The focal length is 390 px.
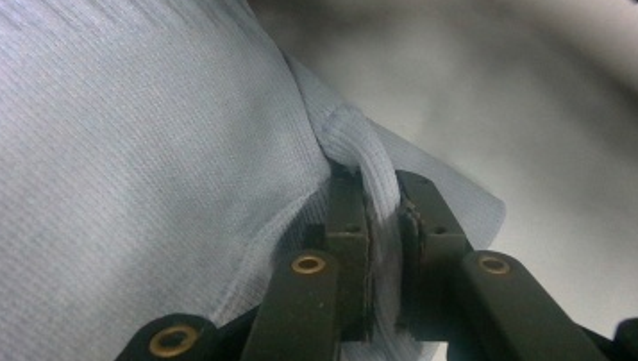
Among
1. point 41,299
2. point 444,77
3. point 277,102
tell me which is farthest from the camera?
point 444,77

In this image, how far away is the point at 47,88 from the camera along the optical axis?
9.0 centimetres

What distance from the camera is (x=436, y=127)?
13.6cm

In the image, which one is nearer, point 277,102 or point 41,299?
point 41,299

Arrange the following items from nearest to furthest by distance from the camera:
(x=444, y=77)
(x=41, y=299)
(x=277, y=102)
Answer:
(x=41, y=299) < (x=277, y=102) < (x=444, y=77)

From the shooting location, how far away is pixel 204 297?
0.320ft

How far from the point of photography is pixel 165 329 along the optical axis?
0.062 meters

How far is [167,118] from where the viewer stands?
0.097m

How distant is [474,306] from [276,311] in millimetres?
33

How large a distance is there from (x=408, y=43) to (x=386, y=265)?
9.2 cm

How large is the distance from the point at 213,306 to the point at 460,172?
3.52 inches

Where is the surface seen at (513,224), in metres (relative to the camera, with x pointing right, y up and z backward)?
(0.067, -0.015, -0.129)

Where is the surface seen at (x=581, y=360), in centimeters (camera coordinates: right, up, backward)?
(3.5, -2.4, -4.8)

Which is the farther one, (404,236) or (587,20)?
(587,20)

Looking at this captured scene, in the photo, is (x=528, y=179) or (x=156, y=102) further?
(x=528, y=179)

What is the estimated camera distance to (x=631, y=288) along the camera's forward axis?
12.7cm

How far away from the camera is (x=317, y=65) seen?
13.8 centimetres

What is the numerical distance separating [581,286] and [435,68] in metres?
0.092

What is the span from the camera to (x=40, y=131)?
0.289ft

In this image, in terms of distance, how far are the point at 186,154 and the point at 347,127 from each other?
1.64 inches

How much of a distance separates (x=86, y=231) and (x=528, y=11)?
0.568ft

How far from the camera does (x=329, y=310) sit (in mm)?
60

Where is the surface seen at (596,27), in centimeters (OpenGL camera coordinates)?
(11.7, 6.4, -15.7)
